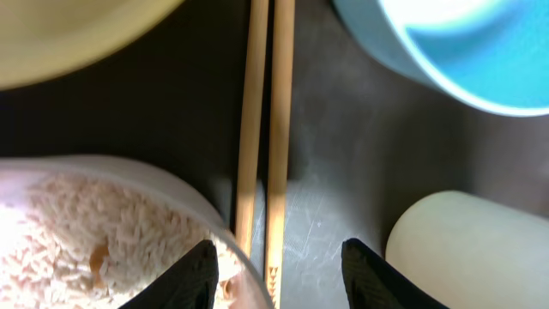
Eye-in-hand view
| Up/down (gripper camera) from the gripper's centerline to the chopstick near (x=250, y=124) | up |
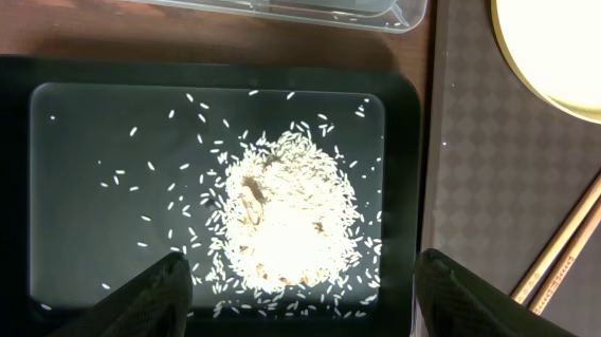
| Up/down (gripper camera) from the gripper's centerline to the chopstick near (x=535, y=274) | down |
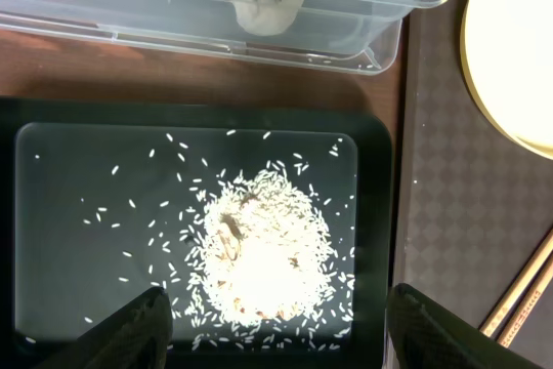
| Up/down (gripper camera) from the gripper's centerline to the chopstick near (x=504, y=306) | down |
